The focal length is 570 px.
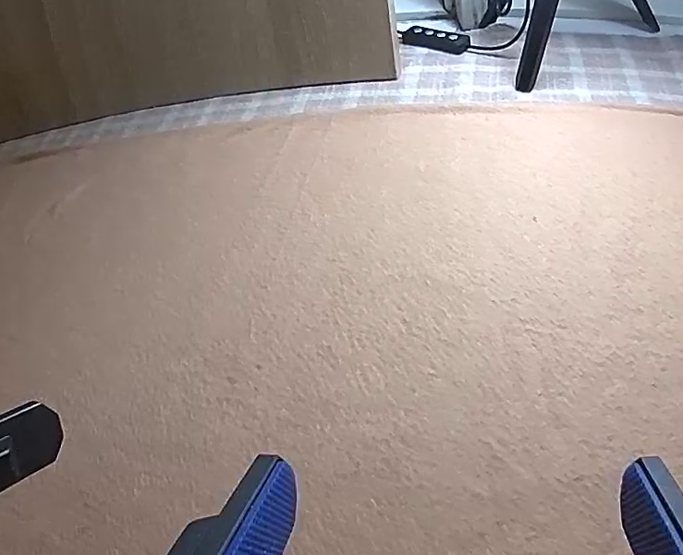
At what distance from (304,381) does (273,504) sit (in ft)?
0.645

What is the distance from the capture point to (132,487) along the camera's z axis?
0.282 m

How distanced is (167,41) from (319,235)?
11.96 inches

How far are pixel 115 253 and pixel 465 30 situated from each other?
394mm

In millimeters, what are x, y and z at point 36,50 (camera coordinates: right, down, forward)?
(-365, -261, 558)

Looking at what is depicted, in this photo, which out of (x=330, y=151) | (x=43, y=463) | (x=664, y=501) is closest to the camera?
(x=664, y=501)

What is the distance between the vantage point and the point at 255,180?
1.408ft

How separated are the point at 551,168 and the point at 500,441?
0.201m

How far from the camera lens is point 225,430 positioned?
29.2cm

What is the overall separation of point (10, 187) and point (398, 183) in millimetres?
445

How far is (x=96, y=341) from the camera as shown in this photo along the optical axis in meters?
0.361

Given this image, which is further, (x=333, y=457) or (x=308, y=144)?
(x=308, y=144)

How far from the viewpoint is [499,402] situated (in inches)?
10.35

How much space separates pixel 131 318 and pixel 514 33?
1.389 ft

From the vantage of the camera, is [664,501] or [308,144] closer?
[664,501]

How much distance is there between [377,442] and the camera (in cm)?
26.5

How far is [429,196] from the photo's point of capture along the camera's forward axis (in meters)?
0.370

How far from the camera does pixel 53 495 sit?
0.290 metres

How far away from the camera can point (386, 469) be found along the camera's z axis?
25.5 centimetres

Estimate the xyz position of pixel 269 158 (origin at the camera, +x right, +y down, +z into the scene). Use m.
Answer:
(-0.059, -0.094, 0.445)

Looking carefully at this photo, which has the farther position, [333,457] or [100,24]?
[100,24]

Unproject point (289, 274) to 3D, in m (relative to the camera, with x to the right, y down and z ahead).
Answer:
(-0.032, -0.002, 0.354)

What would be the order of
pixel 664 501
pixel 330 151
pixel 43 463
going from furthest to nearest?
pixel 330 151
pixel 43 463
pixel 664 501
